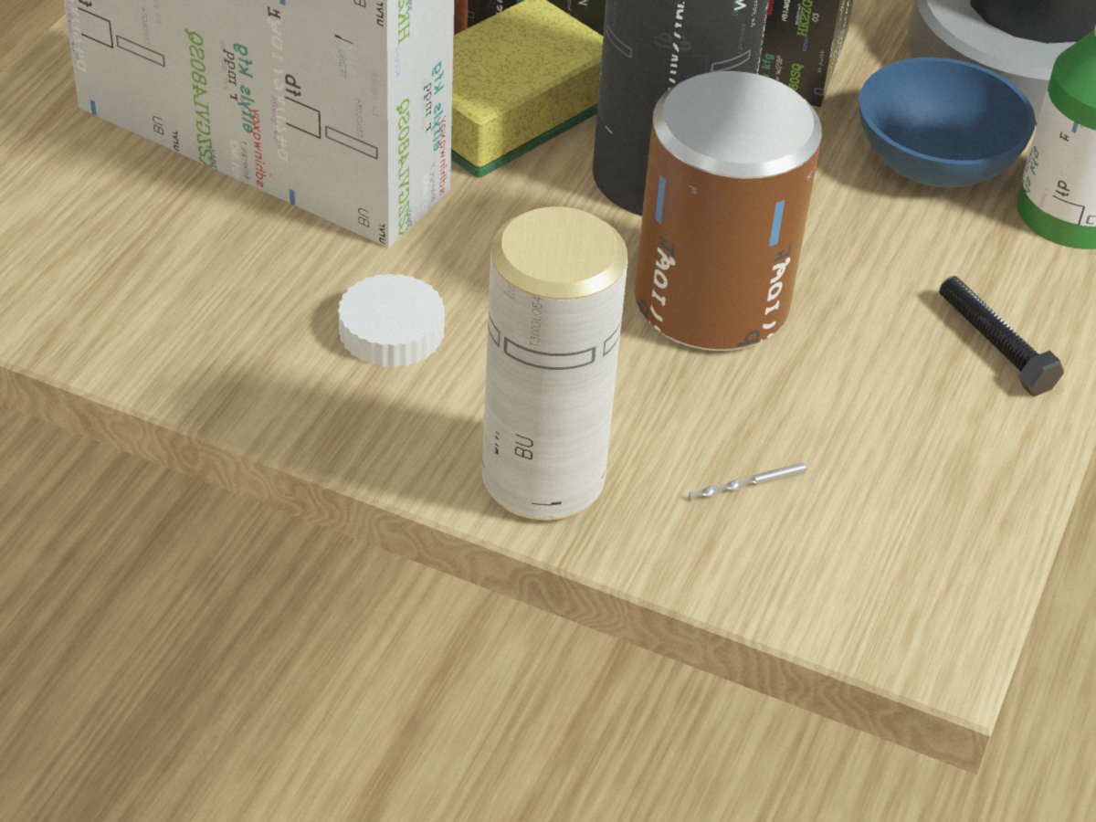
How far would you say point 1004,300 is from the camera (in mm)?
983

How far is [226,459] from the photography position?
0.896 m

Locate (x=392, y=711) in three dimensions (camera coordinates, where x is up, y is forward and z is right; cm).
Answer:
(-25.9, 176.7, -13.4)

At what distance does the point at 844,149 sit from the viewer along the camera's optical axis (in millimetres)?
1061

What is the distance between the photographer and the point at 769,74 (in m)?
1.080

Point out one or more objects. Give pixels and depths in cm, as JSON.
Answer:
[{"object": "sponge", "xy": [521, 83], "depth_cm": 102.6}, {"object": "bowl", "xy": [944, 121], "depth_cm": 107.2}]

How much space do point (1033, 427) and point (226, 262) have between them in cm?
38.3

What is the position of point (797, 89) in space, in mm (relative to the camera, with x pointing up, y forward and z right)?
(169, 1081, 132)

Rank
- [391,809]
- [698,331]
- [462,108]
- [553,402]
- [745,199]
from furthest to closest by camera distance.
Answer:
[391,809]
[462,108]
[698,331]
[745,199]
[553,402]

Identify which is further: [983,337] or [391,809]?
[391,809]

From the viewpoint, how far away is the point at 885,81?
1.060 metres

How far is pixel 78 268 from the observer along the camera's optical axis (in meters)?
0.966

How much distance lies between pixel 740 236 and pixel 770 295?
0.045 metres

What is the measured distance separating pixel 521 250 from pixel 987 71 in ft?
1.244

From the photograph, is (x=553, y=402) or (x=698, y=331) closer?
(x=553, y=402)

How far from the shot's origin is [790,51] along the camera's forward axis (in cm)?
106.6

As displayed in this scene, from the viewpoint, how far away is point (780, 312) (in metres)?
0.944

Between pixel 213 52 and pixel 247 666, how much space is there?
0.918 m
